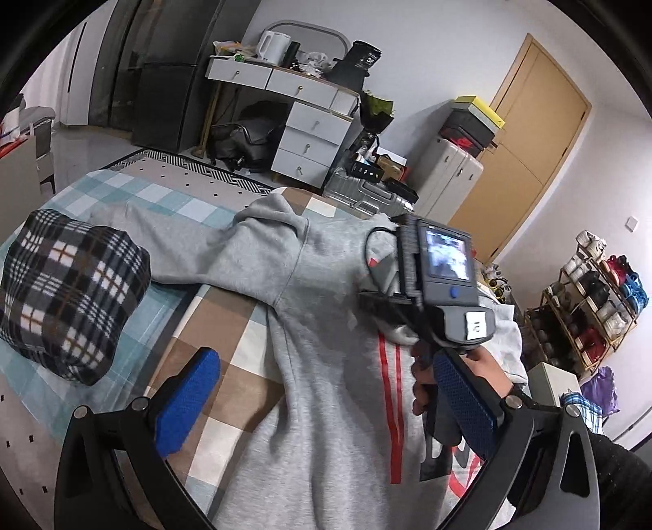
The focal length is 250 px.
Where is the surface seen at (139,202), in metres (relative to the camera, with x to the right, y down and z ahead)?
(-0.419, -0.175, 0.433)

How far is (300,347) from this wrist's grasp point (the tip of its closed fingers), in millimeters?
134

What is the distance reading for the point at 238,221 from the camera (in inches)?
16.01

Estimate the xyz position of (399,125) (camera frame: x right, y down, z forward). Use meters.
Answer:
(0.523, -1.090, 1.481)

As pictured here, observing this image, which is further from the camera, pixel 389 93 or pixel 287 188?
pixel 389 93

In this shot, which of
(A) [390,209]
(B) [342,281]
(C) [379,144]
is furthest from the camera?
(C) [379,144]

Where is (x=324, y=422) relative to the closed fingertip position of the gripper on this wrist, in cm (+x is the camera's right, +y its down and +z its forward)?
(-0.1, 10.1, 8.2)

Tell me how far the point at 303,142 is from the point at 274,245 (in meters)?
1.159

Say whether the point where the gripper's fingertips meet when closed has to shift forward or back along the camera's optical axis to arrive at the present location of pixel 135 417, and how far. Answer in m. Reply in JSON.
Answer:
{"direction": "back", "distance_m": 0.077}

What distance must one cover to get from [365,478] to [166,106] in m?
1.901

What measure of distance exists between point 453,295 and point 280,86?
1.388m

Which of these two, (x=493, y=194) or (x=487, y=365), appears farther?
(x=493, y=194)

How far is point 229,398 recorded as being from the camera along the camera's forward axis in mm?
205

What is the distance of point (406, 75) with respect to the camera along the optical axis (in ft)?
4.001

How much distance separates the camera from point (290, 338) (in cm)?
26.6

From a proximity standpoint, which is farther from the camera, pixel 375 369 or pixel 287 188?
pixel 287 188

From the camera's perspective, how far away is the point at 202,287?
28.0 centimetres

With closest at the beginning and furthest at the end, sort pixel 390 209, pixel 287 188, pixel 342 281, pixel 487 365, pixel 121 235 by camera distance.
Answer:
pixel 487 365
pixel 121 235
pixel 342 281
pixel 287 188
pixel 390 209

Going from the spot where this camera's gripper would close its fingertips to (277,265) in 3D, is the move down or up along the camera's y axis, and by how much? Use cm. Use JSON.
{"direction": "up", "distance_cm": 5.5}

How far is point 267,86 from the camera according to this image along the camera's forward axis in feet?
3.394

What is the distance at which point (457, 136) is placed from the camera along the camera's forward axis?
1184 millimetres

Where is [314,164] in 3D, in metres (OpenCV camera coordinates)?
(-0.067, -0.668, 1.341)

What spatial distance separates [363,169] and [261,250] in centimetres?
94.9

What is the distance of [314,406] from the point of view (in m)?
0.220

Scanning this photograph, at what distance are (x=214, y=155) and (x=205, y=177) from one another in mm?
306

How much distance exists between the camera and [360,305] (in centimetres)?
35.3

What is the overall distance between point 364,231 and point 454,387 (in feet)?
1.409
